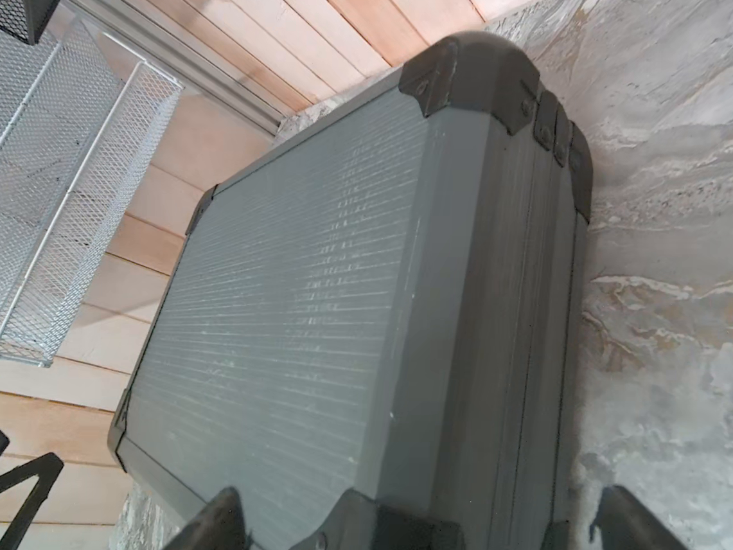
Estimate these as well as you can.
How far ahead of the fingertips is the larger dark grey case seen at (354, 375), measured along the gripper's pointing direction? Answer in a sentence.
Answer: Counting only the direction the gripper points, the larger dark grey case seen at (354, 375) is ahead of the jaw tips by 5.1cm.
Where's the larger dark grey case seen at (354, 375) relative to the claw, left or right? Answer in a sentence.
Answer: The lateral correction needed for the larger dark grey case seen at (354, 375) is to the left.
